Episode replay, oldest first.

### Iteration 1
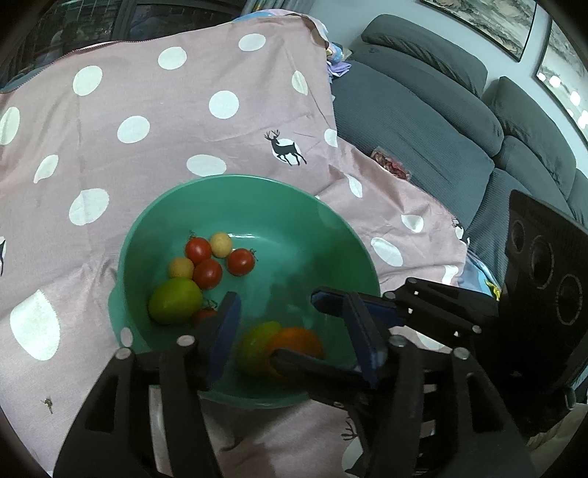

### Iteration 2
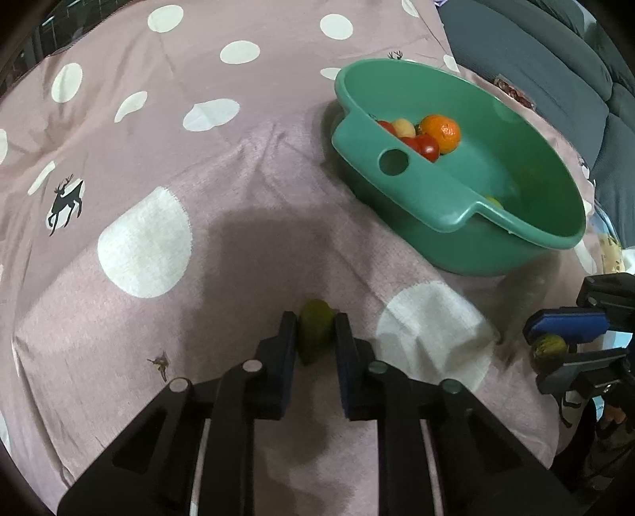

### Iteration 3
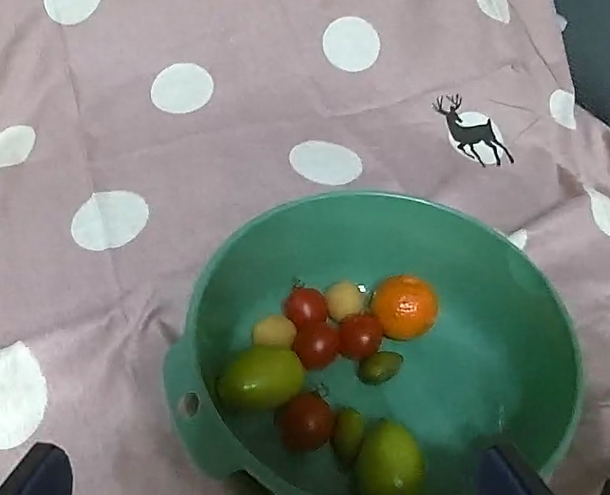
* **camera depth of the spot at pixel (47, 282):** 33 centimeters
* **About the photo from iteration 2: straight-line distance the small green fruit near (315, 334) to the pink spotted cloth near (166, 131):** 26 centimeters
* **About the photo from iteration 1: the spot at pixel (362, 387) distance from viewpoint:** 7 centimeters
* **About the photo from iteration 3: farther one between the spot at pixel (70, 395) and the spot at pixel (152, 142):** the spot at pixel (152, 142)
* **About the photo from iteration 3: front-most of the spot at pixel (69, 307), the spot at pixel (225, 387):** the spot at pixel (225, 387)
